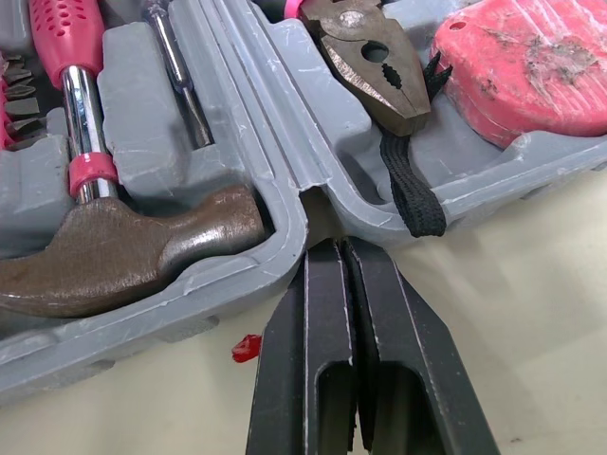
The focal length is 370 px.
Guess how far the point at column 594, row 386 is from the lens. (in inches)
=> Approximately 3.3 in.
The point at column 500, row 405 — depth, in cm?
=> Approximately 8.3 cm.
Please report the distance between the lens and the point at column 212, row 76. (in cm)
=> Approximately 10.9 cm.
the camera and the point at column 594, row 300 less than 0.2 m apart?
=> Yep.
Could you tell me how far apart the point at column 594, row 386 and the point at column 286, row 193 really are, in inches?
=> Approximately 3.3 in.
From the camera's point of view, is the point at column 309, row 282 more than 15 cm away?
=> Nope.
